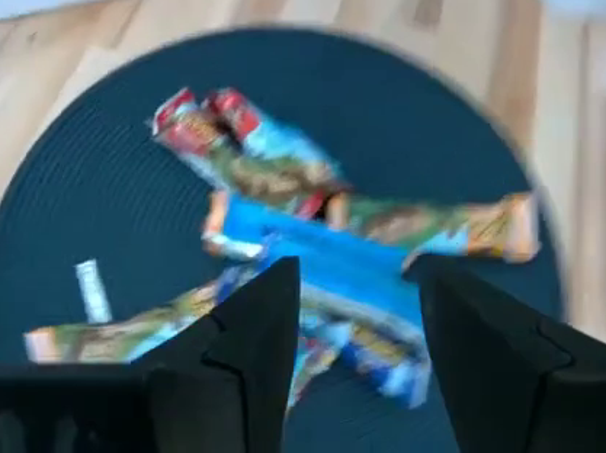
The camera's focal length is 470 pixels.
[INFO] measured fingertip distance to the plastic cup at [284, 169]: Plastic cup not visible.
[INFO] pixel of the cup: No cup in view.
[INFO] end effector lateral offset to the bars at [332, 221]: 3 mm left.
